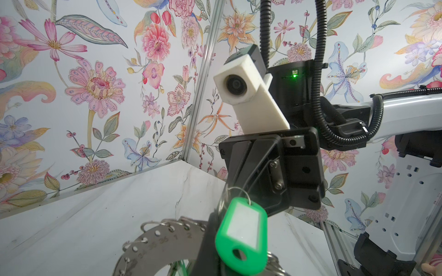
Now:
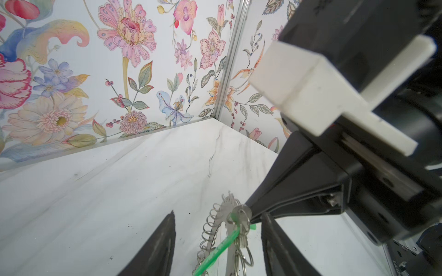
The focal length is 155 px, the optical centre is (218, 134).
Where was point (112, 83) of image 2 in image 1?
[74, 134]
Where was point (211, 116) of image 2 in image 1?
[179, 158]
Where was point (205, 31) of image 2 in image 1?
[171, 86]
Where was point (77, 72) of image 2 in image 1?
[35, 126]
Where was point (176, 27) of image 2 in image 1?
[144, 83]
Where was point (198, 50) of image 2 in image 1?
[165, 101]
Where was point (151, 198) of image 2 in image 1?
[109, 256]
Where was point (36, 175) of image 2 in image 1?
out of view
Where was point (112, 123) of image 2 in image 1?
[68, 175]
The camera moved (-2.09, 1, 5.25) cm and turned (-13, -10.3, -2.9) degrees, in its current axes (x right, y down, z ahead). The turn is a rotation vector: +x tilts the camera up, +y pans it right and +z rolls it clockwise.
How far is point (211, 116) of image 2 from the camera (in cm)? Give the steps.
In image 1: (179, 158)
Lens distortion: small
With the camera's turn undone = (179, 158) rotated by (13, 10.3, 2.9) degrees = (208, 121)
Disparity in y = 121 - 116 = 5 px, too small to triangulate
Depth by eye ≈ 90.0 cm
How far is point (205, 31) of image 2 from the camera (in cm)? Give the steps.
In image 1: (171, 86)
Lens distortion: small, but non-square pixels can throw off triangulation
Depth by eye ≈ 61.0 cm
